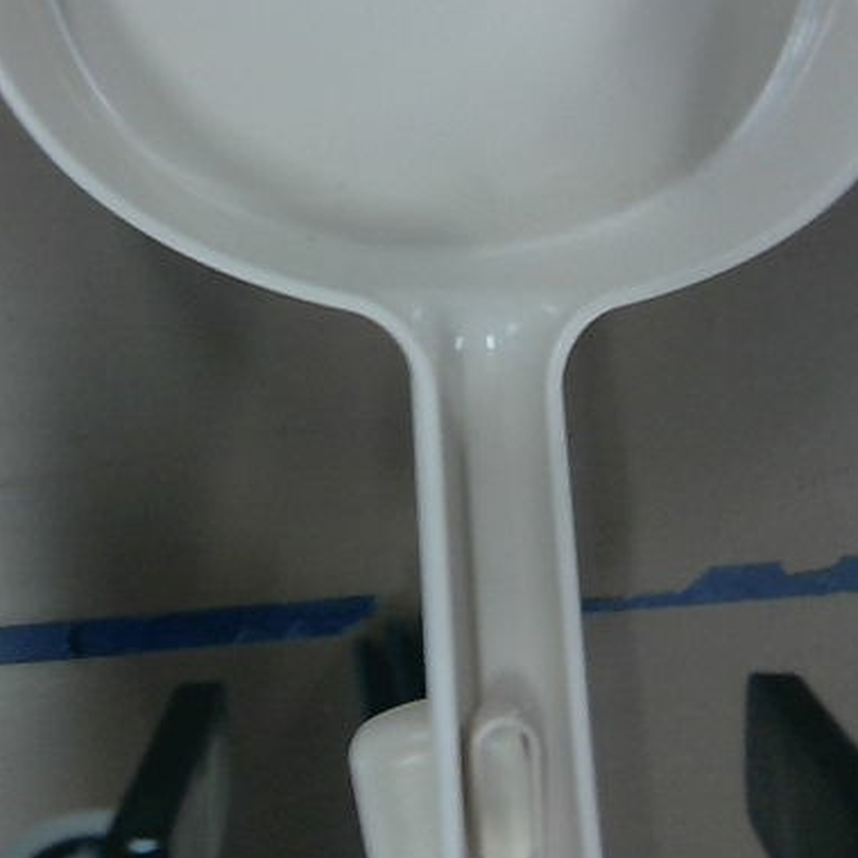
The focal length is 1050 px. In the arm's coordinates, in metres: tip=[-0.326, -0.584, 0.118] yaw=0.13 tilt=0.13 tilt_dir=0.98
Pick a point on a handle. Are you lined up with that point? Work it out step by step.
Handle: pixel (499, 546)
Going straight down, the gripper lands at: (453, 645)
Gap right in the image ≈ 0.010 m
Gap up in the image ≈ 0.017 m
Image right, in the arm's axes = (cos(yaw), sin(yaw)) = (cos(0.13), sin(0.13)) = (0.992, 0.130)
Image up, in the arm's axes = (-sin(yaw), cos(yaw)) = (-0.130, 0.992)
Move = gap right * image right + gap up * image up = 0.010 * (0.992, 0.130) + 0.017 * (-0.130, 0.992) = (0.008, 0.018) m
Target = tip + move = (-0.326, -0.584) + (0.008, 0.018) = (-0.318, -0.566) m
Distance to move = sqrt(0.008^2 + 0.018^2) = 0.01970 m
Lined up (within 0.02 m)? 0.01970 < 0.02, so yes
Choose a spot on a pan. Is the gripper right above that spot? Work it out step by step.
Pan: pixel (442, 23)
Going straight down, the gripper lands at: (453, 645)
Gap right in the image ≈ 0.009 m
Gap up in the image ≈ 0.137 m
Image right, in the arm's axes = (cos(yaw), sin(yaw)) = (cos(0.13), sin(0.13)) = (0.992, 0.130)
Image up, in the arm's axes = (-sin(yaw), cos(yaw)) = (-0.130, 0.992)
Move = gap right * image right + gap up * image up = 0.009 * (0.992, 0.130) + 0.137 * (-0.130, 0.992) = (-0.009, 0.137) m
Target = tip + move = (-0.326, -0.584) + (-0.009, 0.137) = (-0.335, -0.447) m
Distance to move = sqrt((-0.009)^2 + 0.137^2) = 0.137 m
Lined up (within 0.02 m)? 0.137 >= 0.02, so no
